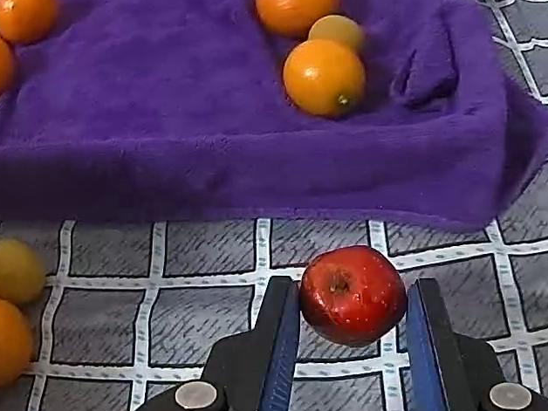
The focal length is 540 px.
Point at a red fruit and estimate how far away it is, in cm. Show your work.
Pixel: (352, 295)
Edges: (318, 255), (384, 334)
Size in pixels = sqrt((384 - 318)^2 + (334 - 255)^2) = 103 px
True size ≈ 2.2 cm
Distance = focal length * true size / size in pixels = 540 * 2.2 / 103 = 11.5 cm
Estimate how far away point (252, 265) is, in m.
0.191
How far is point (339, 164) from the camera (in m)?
0.181
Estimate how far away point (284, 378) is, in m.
0.088
